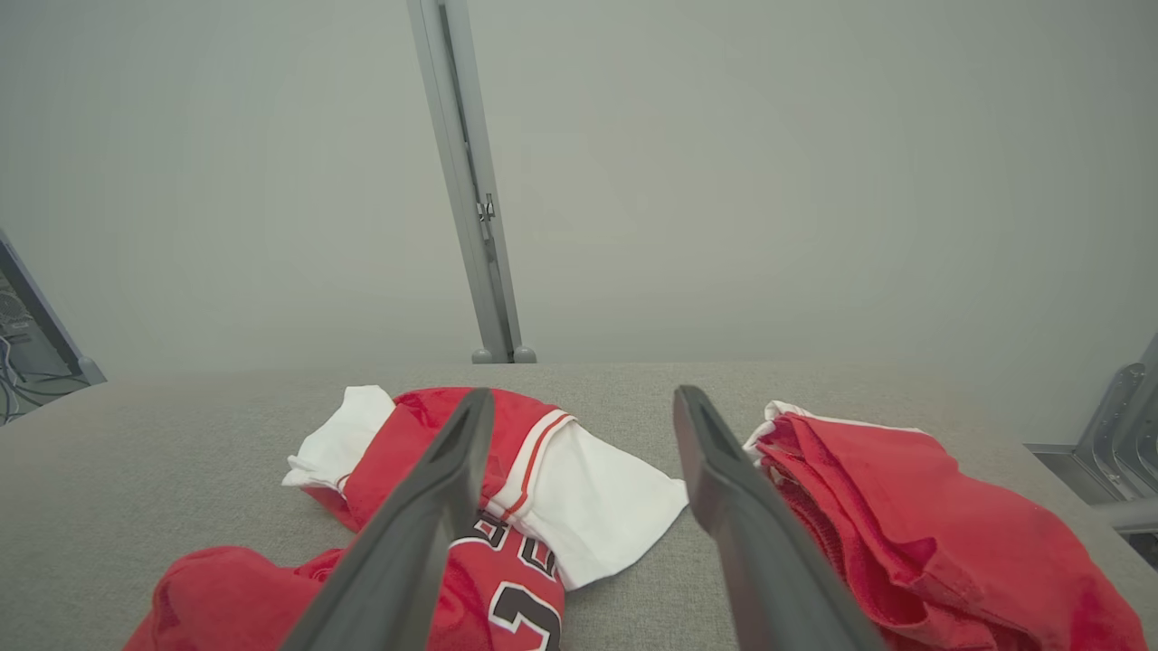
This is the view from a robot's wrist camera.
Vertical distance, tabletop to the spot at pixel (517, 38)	34.2 cm
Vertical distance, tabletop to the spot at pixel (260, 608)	6.3 cm
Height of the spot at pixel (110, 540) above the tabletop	0.0 cm
